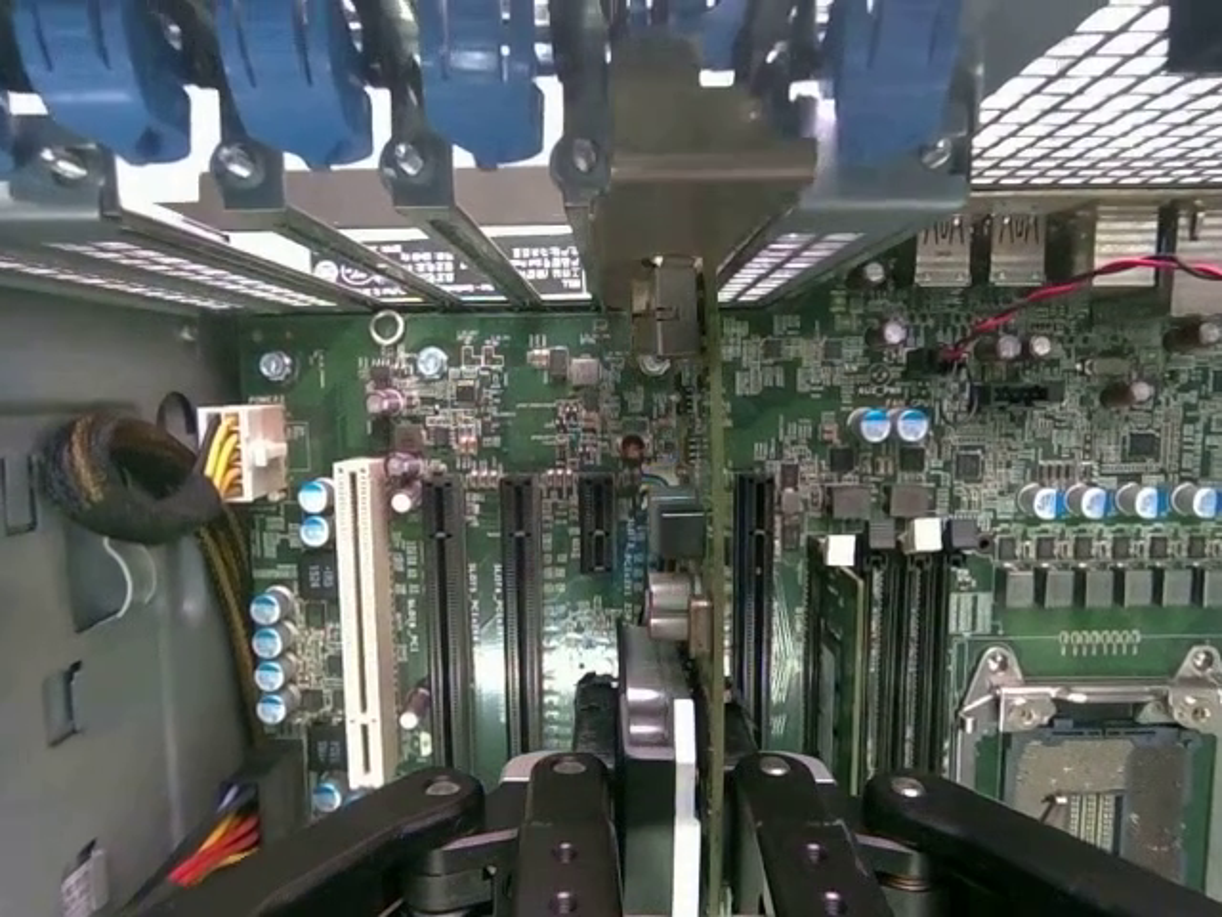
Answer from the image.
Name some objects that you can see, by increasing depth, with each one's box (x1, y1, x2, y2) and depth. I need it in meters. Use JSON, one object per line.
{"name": "black braided cable", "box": [40, 413, 223, 544], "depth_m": 0.145}
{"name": "red and black wire", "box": [941, 254, 1222, 363], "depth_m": 0.174}
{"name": "green motherboard", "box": [241, 288, 1222, 894], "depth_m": 0.194}

